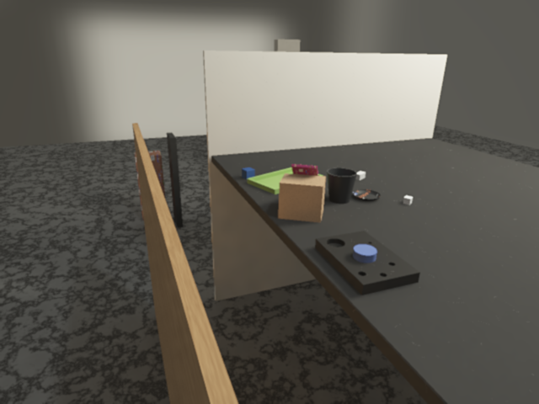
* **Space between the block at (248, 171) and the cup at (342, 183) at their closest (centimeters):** 28.1
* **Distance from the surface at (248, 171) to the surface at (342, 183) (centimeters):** 34.8
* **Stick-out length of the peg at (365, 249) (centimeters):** 1.7
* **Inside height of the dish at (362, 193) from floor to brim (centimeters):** 0.9
